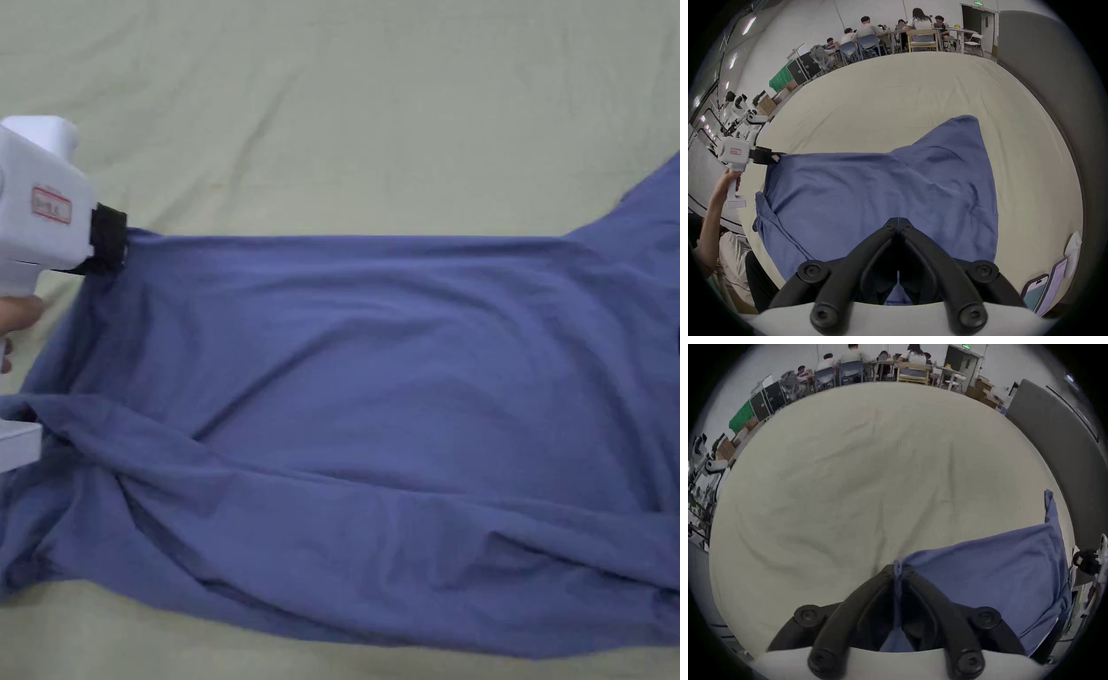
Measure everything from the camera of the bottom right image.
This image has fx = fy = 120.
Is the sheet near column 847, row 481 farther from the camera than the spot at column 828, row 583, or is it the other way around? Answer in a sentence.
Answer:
Checking the sheet near column 847, row 481 against the spot at column 828, row 583, the farther from the camera turns out to be the sheet near column 847, row 481.
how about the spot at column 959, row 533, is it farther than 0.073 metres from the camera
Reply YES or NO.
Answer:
YES
